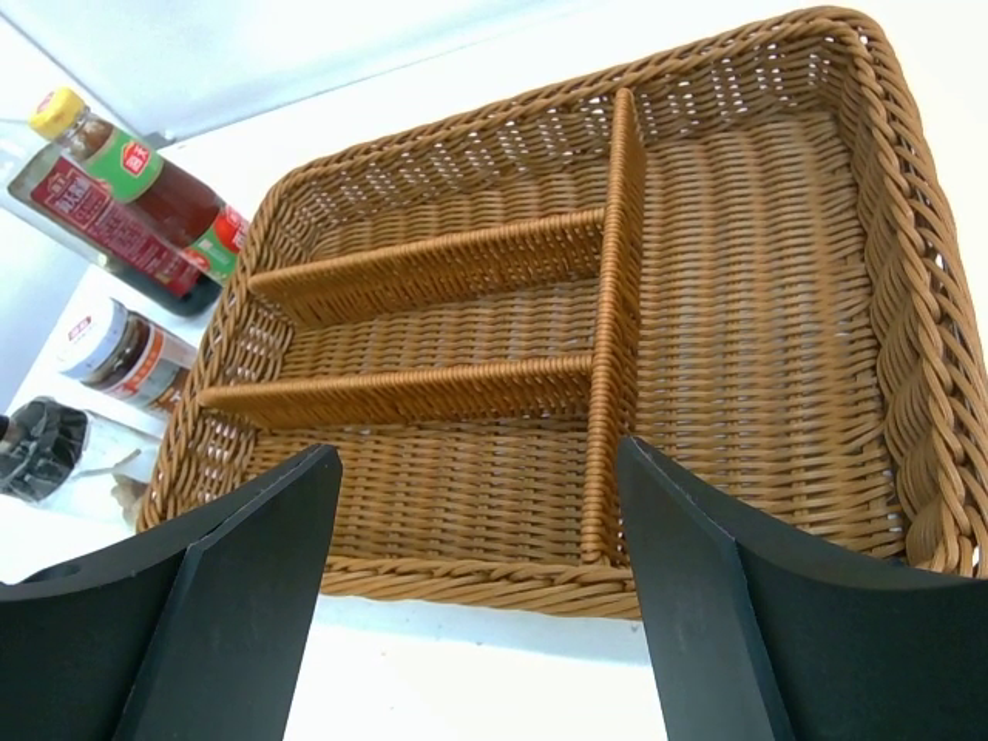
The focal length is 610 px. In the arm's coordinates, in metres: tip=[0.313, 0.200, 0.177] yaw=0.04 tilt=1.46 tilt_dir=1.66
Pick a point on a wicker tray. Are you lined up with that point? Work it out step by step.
Wicker tray: pixel (687, 247)
Going straight down, the gripper lands at: (603, 559)
Error right in the image ≈ 0.054 m
Error up in the image ≈ 0.171 m
Image right, in the arm's axes = (cos(yaw), sin(yaw)) = (cos(0.04), sin(0.04)) = (0.999, 0.040)
Image up, in the arm's axes = (-sin(yaw), cos(yaw)) = (-0.040, 0.999)
Move = error right · image right + error up · image up = 0.054 · (0.999, 0.040) + 0.171 · (-0.040, 0.999) = (0.047, 0.173) m
Goal = tip + move = (0.313, 0.200) + (0.047, 0.173) = (0.360, 0.373) m
Distance to move = √(0.047² + 0.173²) = 0.179 m
Lined up (within 0.02 m)? 0.179 ≥ 0.02, so no
